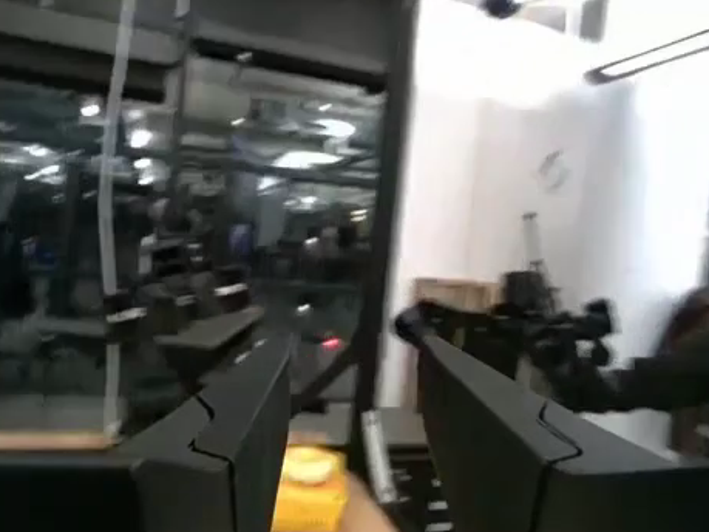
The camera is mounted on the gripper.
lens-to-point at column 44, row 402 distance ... 10 feet
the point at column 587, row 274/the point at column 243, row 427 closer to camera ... the point at column 243, row 427
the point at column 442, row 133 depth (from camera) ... 12 feet
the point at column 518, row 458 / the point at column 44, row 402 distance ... 12 feet
